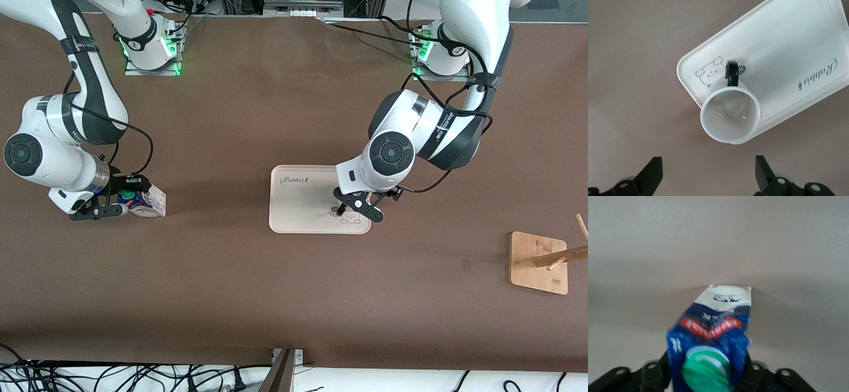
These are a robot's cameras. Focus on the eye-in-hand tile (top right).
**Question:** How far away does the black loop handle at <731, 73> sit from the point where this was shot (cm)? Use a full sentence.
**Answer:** The black loop handle at <731, 73> has a depth from the camera of 23.4 cm.

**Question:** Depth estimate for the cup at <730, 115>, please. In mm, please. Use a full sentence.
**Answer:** The z-distance from the camera to the cup at <730, 115> is 335 mm.

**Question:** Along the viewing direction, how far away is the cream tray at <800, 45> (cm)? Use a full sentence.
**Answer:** From the lens, the cream tray at <800, 45> is about 29.2 cm away.

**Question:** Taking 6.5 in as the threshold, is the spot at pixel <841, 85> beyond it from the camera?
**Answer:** yes

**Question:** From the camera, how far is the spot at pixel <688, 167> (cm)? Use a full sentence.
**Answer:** The camera sees the spot at pixel <688, 167> at a depth of 38.3 cm.

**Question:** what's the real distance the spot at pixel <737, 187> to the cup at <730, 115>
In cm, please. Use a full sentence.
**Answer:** The direct distance between the spot at pixel <737, 187> and the cup at <730, 115> works out to 21.5 cm.

